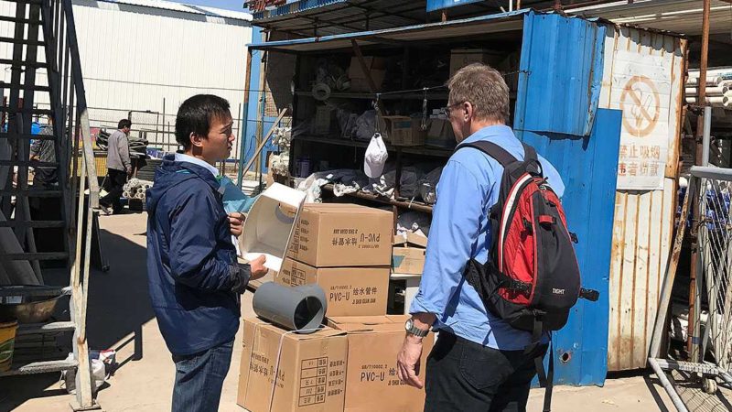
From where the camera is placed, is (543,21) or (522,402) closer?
(522,402)

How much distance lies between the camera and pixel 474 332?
2.49 meters

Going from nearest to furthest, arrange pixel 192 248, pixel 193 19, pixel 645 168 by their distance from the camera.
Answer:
pixel 192 248
pixel 645 168
pixel 193 19

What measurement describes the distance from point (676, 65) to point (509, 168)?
152 inches

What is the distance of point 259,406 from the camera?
447cm

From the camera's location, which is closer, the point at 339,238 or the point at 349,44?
the point at 339,238

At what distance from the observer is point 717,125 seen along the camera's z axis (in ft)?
21.4

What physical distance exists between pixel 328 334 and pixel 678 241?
3.00 m

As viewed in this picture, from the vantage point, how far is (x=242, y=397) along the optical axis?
4.64m

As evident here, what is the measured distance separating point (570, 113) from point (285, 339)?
2.66 meters

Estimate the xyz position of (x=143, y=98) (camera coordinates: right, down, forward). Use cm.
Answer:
(-732, -353, 2322)

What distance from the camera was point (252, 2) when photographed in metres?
14.9

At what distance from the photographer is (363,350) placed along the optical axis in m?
4.57

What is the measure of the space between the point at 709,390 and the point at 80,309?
470 cm

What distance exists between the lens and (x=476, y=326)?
8.18ft

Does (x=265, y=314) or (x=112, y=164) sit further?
(x=112, y=164)

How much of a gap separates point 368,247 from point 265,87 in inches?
232

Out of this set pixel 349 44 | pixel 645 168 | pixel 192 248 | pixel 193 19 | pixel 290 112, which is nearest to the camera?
pixel 192 248

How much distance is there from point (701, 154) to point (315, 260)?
3.17 metres

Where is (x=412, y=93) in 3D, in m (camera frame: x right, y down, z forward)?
(0.50, -1.21, 7.61)

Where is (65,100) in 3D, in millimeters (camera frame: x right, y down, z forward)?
(-2741, -964, 6445)

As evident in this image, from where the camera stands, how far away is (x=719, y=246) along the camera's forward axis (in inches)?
205

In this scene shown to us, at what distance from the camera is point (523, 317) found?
244 cm
